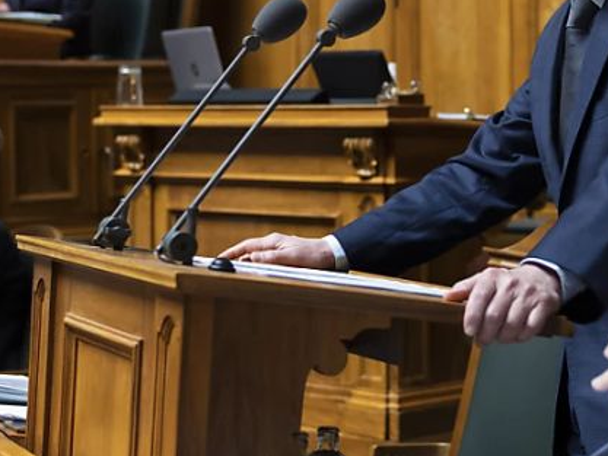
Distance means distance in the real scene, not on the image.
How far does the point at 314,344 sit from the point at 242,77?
5.63 metres

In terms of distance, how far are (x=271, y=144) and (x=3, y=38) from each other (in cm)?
177

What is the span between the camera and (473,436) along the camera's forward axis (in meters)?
2.93

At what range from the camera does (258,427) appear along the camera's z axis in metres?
1.80

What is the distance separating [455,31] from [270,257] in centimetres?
461

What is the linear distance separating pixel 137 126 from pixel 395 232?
10.7ft

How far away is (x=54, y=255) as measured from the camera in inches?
82.0

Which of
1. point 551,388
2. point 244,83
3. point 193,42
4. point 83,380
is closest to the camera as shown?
point 83,380

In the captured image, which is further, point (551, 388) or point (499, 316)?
point (551, 388)

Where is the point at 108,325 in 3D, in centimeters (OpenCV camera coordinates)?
(-24, 12, 197)

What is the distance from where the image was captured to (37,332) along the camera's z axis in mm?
2218

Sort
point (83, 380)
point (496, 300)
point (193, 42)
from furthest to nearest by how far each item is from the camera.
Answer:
1. point (193, 42)
2. point (83, 380)
3. point (496, 300)

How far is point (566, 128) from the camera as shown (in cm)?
220

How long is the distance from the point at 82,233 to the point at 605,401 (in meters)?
4.31

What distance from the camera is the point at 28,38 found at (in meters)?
6.32

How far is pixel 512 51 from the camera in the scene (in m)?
6.44

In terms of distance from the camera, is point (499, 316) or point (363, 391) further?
point (363, 391)

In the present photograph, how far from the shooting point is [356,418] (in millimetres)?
4632

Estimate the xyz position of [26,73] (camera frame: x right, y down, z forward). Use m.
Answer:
(-1.02, -0.57, 5.92)

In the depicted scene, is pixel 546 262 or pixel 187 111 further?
pixel 187 111

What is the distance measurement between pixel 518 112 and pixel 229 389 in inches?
30.4

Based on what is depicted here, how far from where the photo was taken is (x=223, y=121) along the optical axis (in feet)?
16.5

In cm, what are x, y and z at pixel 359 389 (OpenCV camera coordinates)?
(16, 47, 465)
